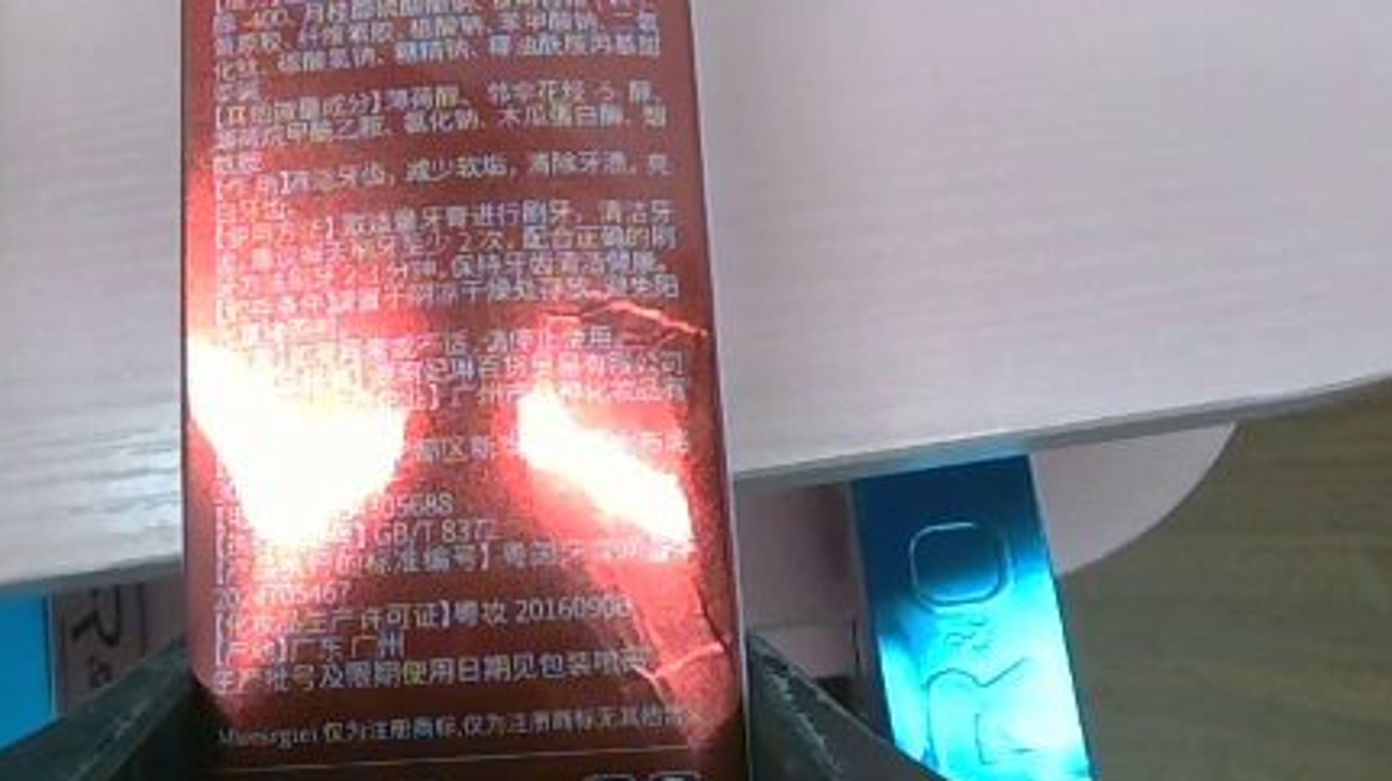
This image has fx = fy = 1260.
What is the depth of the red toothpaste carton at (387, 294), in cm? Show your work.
Real span ≈ 5.4 cm
Opposite edges: (184, 299), (711, 287)
Span in the image = sqrt((711 - 184)^2 + (299 - 287)^2) = 527 px
Depth = focal length * real span / span in the image = 1260 * 5.4 / 527 = 12.9 cm
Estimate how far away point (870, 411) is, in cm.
15.9
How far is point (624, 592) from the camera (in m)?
0.12
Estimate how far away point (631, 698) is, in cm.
11.9
